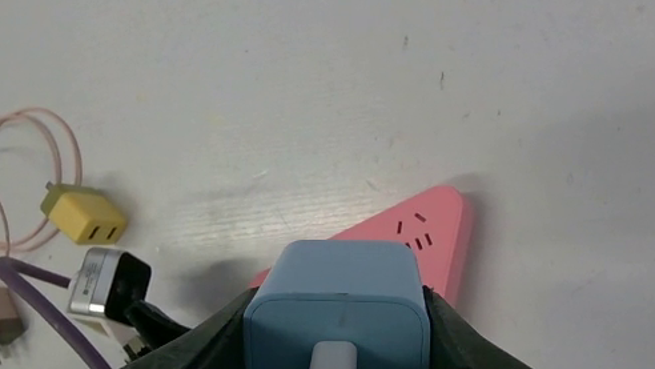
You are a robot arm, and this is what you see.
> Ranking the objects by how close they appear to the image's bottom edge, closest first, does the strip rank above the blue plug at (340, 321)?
No.
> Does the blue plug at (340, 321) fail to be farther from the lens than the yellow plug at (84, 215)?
Yes.
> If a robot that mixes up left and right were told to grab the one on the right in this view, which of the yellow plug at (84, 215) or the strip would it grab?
The yellow plug.
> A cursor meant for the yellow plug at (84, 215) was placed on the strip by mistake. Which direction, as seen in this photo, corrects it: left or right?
Left.
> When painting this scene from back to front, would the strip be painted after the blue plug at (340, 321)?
No.
